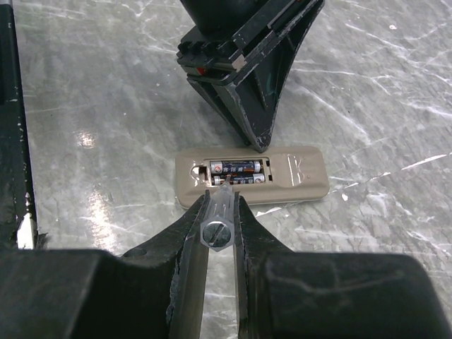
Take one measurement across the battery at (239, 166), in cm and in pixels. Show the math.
Actual size ≈ 4.3 cm
Edges: (210, 168), (261, 165)
Size in the image = √((261 − 210)² + (168 − 165)²) = 51 px
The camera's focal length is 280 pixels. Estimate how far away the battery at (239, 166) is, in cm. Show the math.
Depth = focal length × actual size ÷ size in the image = 280 × 4.3 ÷ 51 = 23.6 cm
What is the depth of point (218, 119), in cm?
26.8
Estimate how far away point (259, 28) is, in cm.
17.0
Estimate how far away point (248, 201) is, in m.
0.231
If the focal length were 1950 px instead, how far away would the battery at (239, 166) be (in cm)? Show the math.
Depth = focal length × actual size ÷ size in the image = 1950 × 4.3 ÷ 51 = 164.4 cm
